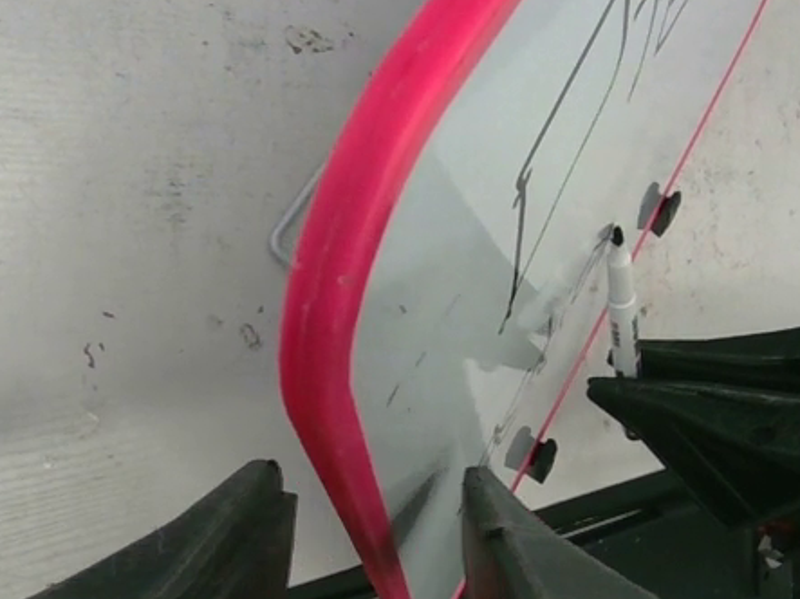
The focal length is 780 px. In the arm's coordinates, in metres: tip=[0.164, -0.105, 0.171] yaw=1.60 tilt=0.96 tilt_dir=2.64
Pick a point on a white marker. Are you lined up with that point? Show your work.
White marker: pixel (632, 340)
Where the gripper would land if lowered straight down: (369, 479)
Error right in the picture ≈ 0.172 m
Error up in the picture ≈ 0.022 m
Picture right, in the arm's axes = (cos(yaw), sin(yaw)) = (cos(1.60), sin(1.60)) = (-0.029, 1.000)
Picture up, in the arm's axes = (-sin(yaw), cos(yaw)) = (-1.000, -0.029)
Move = error right × picture right + error up × picture up = 0.172 × (-0.029, 1.000) + 0.022 × (-1.000, -0.029) = (-0.027, 0.171) m
Target = tip + move = (0.164, -0.105) + (-0.027, 0.171) = (0.137, 0.066) m
Distance to move = √((-0.027)² + 0.171²) = 0.173 m
Lined up (within 0.02 m)? 0.173 ≥ 0.02, so no
